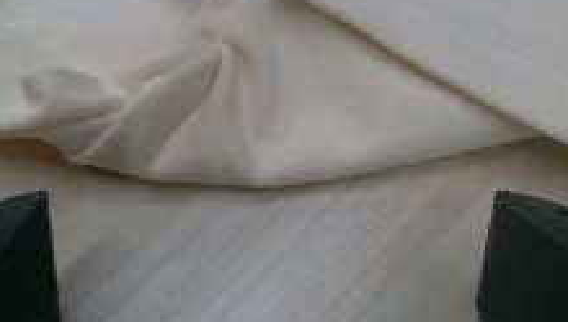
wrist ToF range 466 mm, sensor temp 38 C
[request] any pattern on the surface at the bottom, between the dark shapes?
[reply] Yes, it has faint diagonal streaks that look like wood grain.
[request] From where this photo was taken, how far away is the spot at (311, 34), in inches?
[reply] 5.0
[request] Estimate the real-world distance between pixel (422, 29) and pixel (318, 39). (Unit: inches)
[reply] 0.9
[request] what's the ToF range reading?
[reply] 466 mm
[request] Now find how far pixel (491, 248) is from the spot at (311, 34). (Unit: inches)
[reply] 2.4
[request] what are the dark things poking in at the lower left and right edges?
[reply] probably the gripper's fingers
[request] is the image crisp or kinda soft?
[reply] soft, a bit blurry
